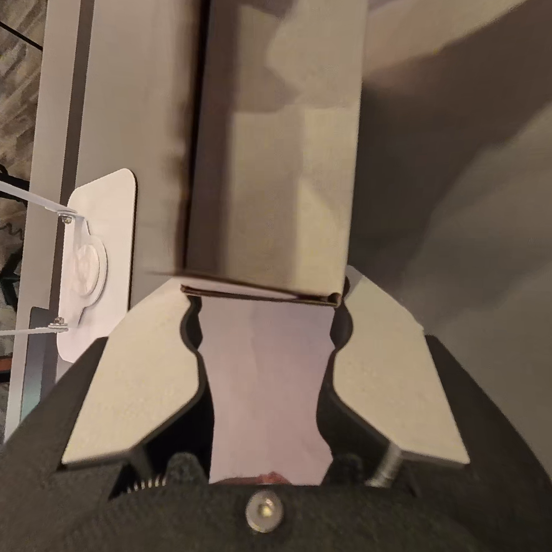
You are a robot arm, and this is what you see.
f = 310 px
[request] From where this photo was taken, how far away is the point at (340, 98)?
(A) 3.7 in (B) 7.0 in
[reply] (A) 3.7 in
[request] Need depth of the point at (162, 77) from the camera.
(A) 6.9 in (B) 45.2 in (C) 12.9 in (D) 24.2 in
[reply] (C) 12.9 in
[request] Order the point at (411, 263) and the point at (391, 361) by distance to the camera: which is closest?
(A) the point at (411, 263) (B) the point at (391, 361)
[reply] (B) the point at (391, 361)
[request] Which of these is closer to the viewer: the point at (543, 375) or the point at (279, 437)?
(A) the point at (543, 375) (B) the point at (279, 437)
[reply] (A) the point at (543, 375)
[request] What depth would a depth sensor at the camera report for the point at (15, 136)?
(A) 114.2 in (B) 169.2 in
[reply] (A) 114.2 in
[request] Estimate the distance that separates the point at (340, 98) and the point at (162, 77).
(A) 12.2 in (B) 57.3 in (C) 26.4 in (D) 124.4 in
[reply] (A) 12.2 in
